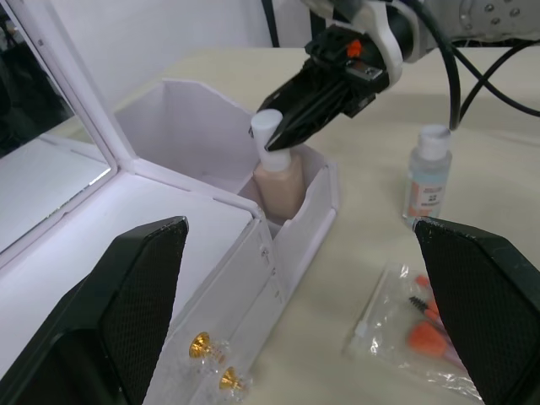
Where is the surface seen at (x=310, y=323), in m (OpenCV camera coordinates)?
(0.034, 0.101, 0.270)

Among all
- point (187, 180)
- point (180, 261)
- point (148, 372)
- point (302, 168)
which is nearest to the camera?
point (148, 372)

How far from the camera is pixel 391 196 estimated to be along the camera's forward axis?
0.354 metres

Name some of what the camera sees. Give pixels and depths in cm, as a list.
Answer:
- beige bottle [272, 174]: 28.2 cm

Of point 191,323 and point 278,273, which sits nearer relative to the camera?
point 191,323

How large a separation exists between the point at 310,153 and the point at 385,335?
0.533ft

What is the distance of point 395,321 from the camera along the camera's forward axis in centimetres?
25.8

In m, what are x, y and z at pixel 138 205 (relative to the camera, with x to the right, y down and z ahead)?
(-0.089, 0.005, 0.228)

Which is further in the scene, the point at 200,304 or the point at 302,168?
the point at 302,168

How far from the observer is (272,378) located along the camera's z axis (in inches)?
9.63

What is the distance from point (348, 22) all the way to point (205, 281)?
203mm

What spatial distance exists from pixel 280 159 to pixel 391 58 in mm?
109

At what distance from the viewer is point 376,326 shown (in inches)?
10.17

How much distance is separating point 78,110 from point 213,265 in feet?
0.476

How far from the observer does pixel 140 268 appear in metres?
0.068

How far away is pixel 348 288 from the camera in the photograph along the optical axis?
28.7 centimetres

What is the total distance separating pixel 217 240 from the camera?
0.629 ft

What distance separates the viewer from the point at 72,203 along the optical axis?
236mm
